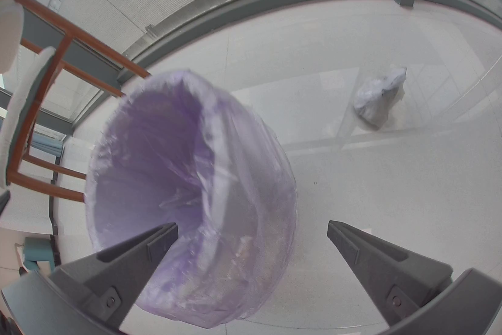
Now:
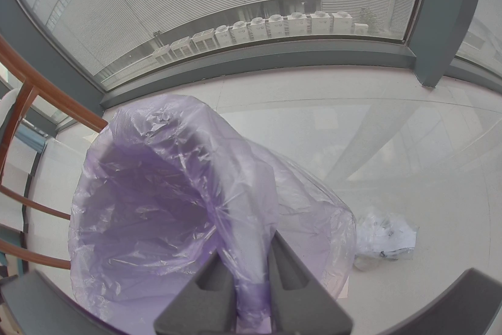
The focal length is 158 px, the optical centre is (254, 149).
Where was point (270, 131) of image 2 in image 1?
[276, 48]
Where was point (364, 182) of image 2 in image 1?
[360, 67]
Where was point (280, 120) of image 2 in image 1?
[283, 40]
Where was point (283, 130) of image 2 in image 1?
[286, 45]
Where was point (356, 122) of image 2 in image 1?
[345, 31]
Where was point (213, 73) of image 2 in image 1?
[219, 23]
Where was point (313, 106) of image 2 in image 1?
[307, 26]
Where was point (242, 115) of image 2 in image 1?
[250, 44]
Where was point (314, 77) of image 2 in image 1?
[306, 9]
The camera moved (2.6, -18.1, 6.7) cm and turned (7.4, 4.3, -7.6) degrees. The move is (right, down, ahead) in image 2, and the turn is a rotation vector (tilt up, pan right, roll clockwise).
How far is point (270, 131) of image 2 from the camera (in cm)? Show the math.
Match in image 1: (276, 48)
Lens distortion: too large to triangulate
Depth: about 36.7 cm
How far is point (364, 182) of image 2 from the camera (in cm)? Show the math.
Match in image 1: (360, 67)
Lens distortion: too large to triangulate
Depth: about 27.1 cm
